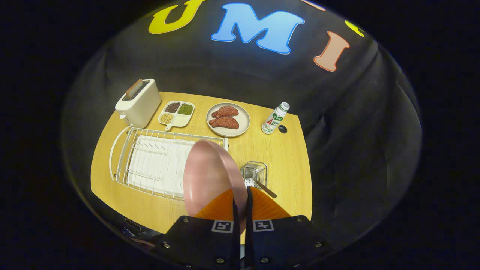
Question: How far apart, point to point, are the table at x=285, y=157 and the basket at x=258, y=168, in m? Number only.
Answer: 0.187

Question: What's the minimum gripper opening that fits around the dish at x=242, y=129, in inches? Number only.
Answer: 8.1

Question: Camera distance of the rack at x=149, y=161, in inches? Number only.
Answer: 14.3

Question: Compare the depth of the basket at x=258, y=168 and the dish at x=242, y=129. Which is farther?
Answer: dish

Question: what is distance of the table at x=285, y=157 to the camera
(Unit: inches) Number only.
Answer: 21.0

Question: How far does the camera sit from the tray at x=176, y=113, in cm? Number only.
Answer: 50.1

